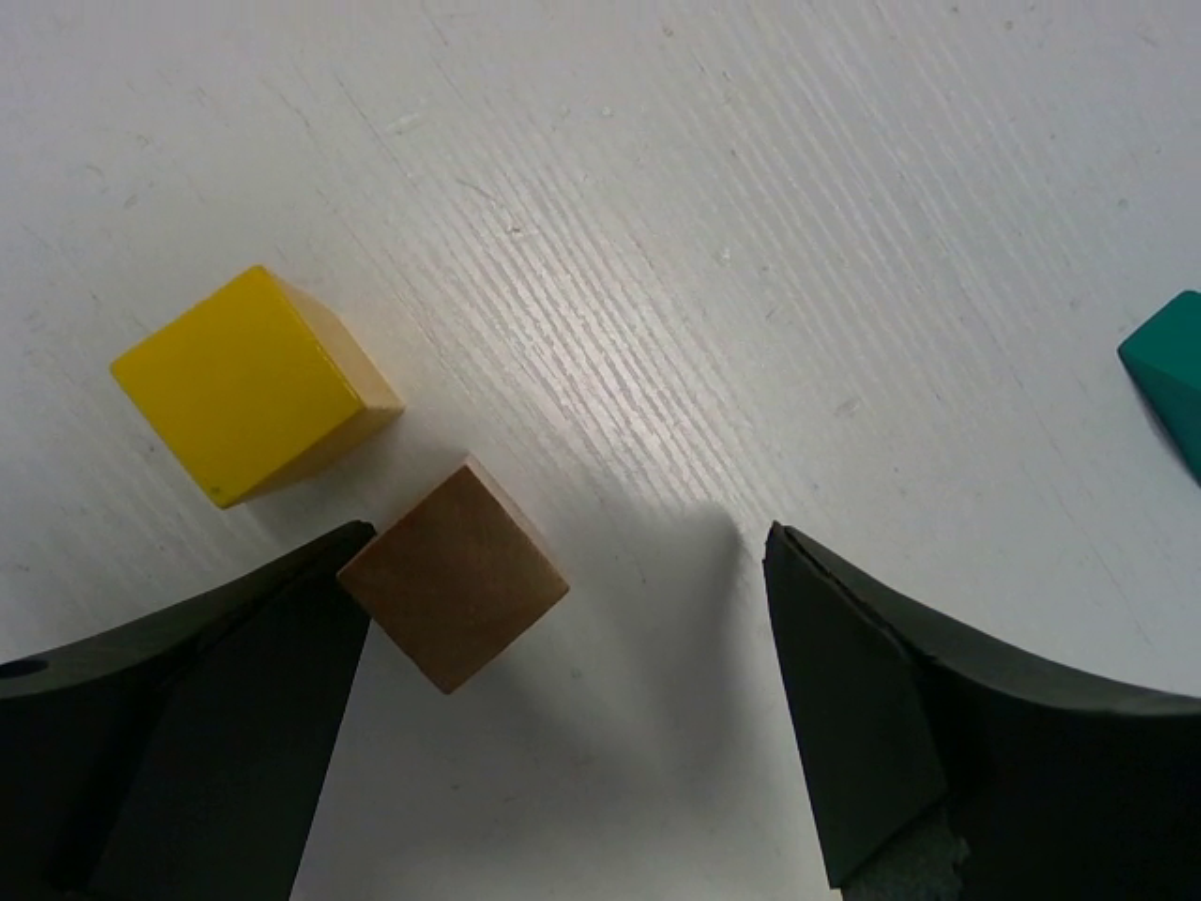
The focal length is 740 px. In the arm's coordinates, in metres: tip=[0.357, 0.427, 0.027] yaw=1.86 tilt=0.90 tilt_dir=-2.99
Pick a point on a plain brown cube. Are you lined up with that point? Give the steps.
Plain brown cube: at (458, 571)
Going straight down, the gripper lands at: (564, 539)
Error right in the image ≈ -0.022 m
Error up in the image ≈ 0.001 m
Image right, in the arm's axes = (cos(yaw), sin(yaw)) = (cos(1.86), sin(1.86)) = (-0.285, 0.958)
Image up, in the arm's axes = (-sin(yaw), cos(yaw)) = (-0.958, -0.285)
Move = error right · image right + error up · image up = -0.022 · (-0.285, 0.958) + 0.001 · (-0.958, -0.285) = (0.005, -0.021) m
New position = tip + move = (0.357, 0.427) + (0.005, -0.021) = (0.362, 0.406) m
Distance to move = √(0.005² + (-0.021)²) = 0.022 m
Lined up (within 0.02 m)? 0.022 ≥ 0.02, so no
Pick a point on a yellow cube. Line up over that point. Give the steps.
Yellow cube: at (254, 387)
Going straight down, the gripper lands at: (564, 539)
Error right in the image ≈ -0.050 m
Error up in the image ≈ 0.026 m
Image right, in the arm's axes = (cos(yaw), sin(yaw)) = (cos(1.86), sin(1.86)) = (-0.285, 0.958)
Image up, in the arm's axes = (-sin(yaw), cos(yaw)) = (-0.958, -0.285)
Move = error right · image right + error up · image up = -0.050 · (-0.285, 0.958) + 0.026 · (-0.958, -0.285) = (-0.011, -0.055) m
New position = tip + move = (0.357, 0.427) + (-0.011, -0.055) = (0.346, 0.372) m
Distance to move = √((-0.011)² + (-0.055)²) = 0.056 m
Lined up to begin with (within 0.02 m)? 0.056 ≥ 0.02, so no
